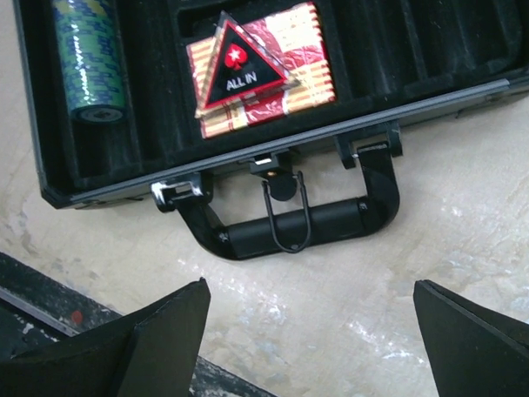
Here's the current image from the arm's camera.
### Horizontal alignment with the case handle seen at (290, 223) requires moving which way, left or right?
Left.

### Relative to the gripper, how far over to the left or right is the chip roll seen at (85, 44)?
Left: 15.4 centimeters.

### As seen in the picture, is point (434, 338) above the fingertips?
No.

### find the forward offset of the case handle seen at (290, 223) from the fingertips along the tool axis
7.9 centimeters.

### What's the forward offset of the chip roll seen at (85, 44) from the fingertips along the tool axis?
17.5 centimeters.

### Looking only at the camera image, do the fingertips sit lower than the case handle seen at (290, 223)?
Yes.

